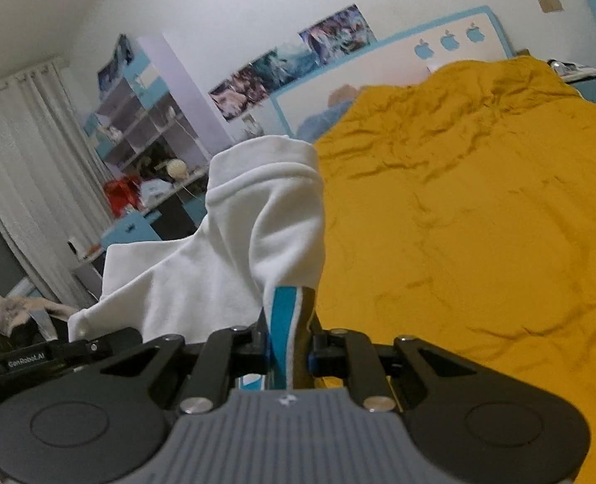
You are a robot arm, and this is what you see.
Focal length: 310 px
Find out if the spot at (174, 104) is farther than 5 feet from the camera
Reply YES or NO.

YES

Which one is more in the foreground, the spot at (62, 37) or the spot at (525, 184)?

The spot at (525, 184)

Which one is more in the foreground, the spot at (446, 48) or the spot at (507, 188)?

The spot at (507, 188)

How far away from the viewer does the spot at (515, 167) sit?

2.0 feet

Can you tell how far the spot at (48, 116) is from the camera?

7.1 feet

